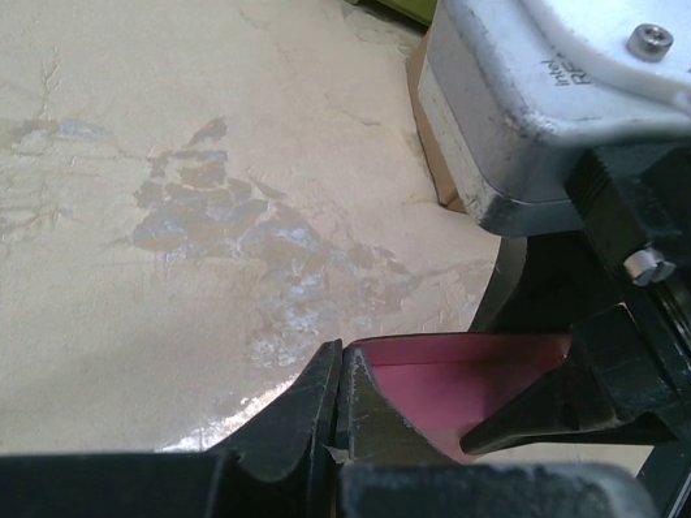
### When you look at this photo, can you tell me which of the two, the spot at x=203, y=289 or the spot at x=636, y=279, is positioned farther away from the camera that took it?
the spot at x=203, y=289

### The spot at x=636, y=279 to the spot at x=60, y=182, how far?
about 27.5 cm

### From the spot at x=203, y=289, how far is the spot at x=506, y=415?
about 16.2 cm

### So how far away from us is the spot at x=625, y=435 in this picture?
about 16.4 cm

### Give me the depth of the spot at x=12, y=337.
about 21.4 cm

